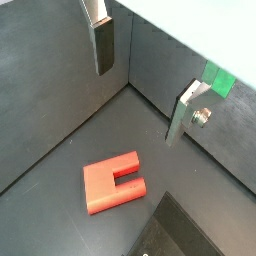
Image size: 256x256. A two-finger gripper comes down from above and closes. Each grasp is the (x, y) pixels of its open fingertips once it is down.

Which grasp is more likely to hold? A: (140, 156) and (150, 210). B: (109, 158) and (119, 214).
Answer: B

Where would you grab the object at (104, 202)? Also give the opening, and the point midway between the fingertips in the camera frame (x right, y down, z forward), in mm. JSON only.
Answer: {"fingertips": [[102, 159], [124, 213]], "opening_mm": 88, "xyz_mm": [-22, 76, 286]}

